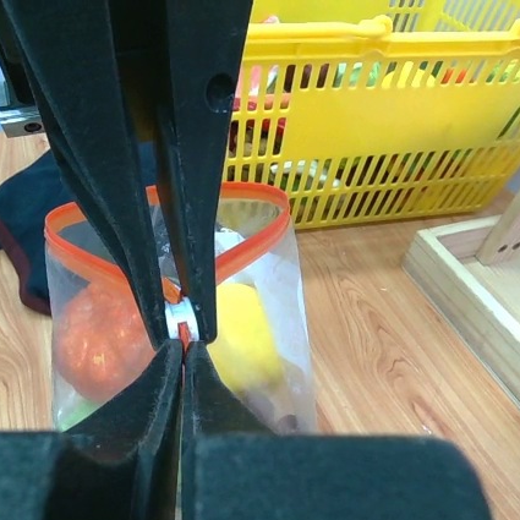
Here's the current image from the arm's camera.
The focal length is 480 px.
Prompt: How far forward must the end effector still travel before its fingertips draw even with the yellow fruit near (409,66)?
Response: 13.2 inches

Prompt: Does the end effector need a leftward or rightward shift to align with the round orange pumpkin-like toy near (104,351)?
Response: left

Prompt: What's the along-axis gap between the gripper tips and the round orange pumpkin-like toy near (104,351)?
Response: 1.7 inches

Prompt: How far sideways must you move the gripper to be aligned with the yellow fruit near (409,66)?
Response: 7.3 inches to the right

